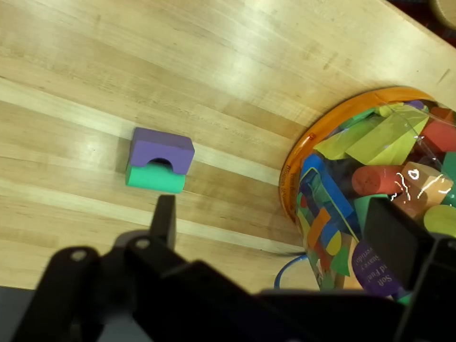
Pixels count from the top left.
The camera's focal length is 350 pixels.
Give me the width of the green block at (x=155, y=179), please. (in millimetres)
It's about 35 millimetres across.
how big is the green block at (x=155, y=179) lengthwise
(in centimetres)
It's about 7.7 centimetres long.
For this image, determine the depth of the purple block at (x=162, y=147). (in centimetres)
Depth: 42.8 centimetres.
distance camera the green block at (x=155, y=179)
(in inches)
Looks like 17.7 inches.
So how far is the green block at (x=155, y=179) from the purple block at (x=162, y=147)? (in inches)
The distance is about 1.8 inches.
